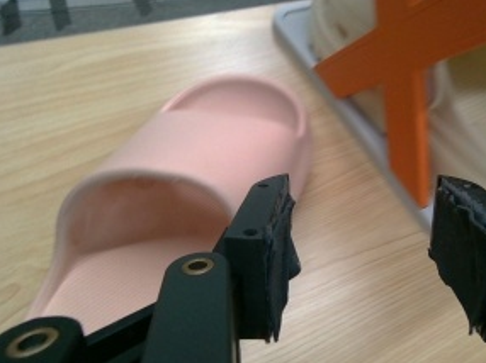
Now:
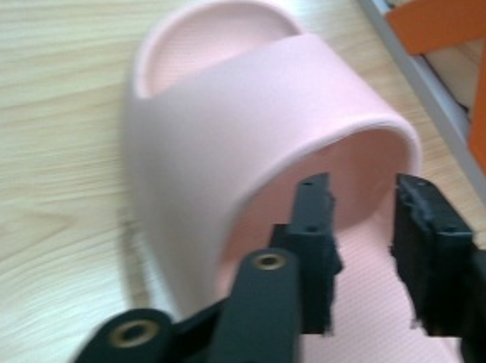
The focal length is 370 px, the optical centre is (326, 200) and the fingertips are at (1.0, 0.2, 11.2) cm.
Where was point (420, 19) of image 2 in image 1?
[339, 70]
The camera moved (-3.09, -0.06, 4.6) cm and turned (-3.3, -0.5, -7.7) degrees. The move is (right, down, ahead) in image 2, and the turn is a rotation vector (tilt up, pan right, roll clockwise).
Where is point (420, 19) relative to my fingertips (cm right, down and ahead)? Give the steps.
Same point in image 1: (339, 70)
Lens distortion: small
Without the rotation = (339, 70) rotated by (3.3, 0.5, 7.7) degrees = (362, 49)
Shift in x = 362 - 420 = -58 px
Pixels from centre = 362 - 326 = 36 px
Depth = (focal length · move right - pixels from centre · move ahead) / shift = (370 · (-3.09) - 36 · 4.6) / (-58) = (-1143.3 - 165.6) / (-58) = -1308.9 / (-58) = 22.6 cm
Right of the camera ≈ 5.8 cm
Down from the camera ≈ -11.2 cm
From the fingertips = (right, down, depth) - fingertips = (5.8, -11.2, 22.6) - (1.0, 0.2, 11.2) = (4.8, -11.4, 11.4) cm
If I closed now, would that point be between the fingertips? no
